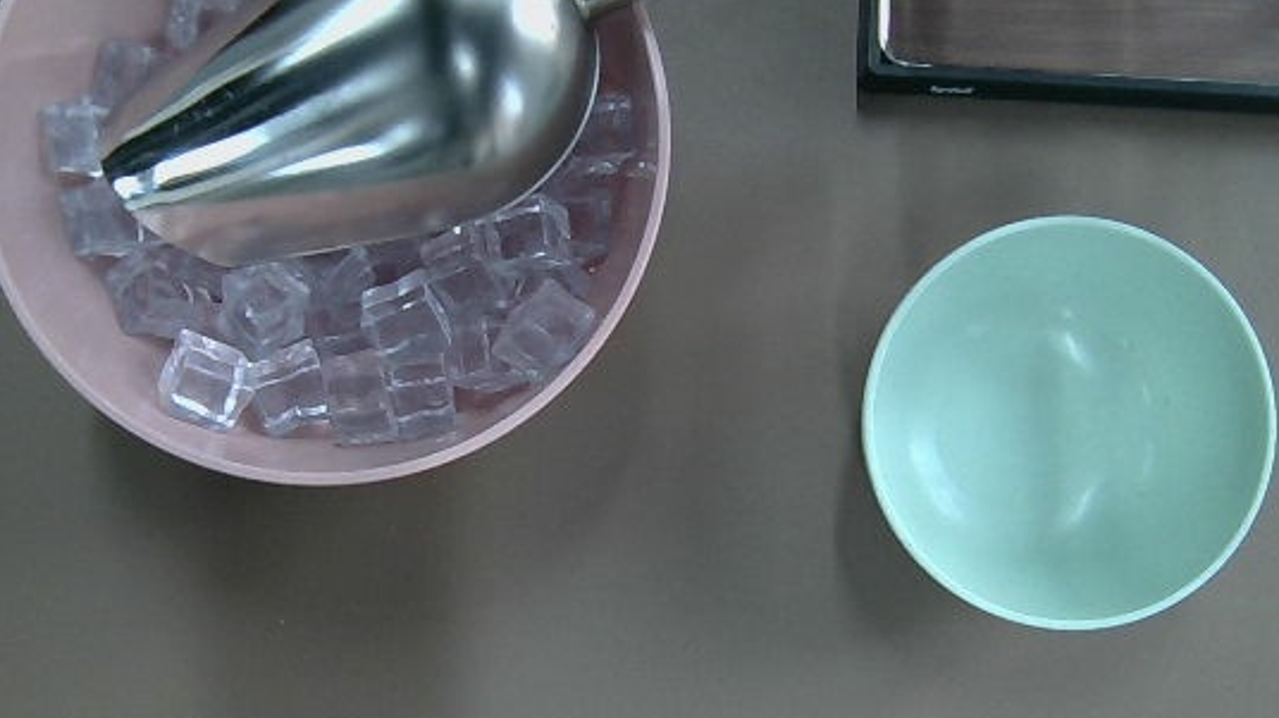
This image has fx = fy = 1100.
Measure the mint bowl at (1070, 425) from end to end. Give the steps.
True span ≈ 13.4 cm
Edges: (1069, 215), (1069, 628)
Span in pixels = 628 - 215 = 413 px
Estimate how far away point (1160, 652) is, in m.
0.408
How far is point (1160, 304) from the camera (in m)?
0.371
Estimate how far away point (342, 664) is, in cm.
40.2
